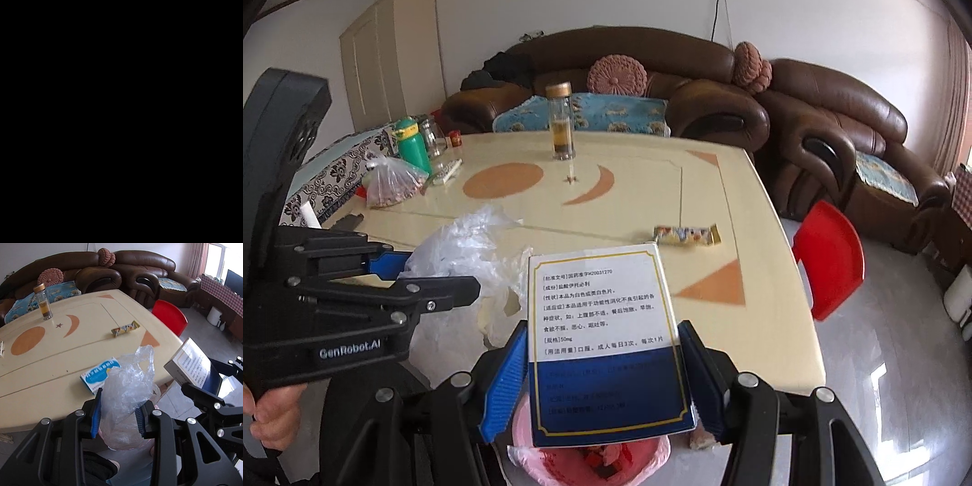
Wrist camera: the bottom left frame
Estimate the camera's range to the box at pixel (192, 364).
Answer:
0.117 metres
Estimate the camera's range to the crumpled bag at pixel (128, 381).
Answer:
0.095 metres
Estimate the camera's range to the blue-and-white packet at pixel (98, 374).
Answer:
0.298 metres
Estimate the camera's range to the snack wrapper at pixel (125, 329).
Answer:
0.419 metres
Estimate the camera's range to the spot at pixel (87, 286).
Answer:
0.983 metres
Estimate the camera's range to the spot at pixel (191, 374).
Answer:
0.111 metres
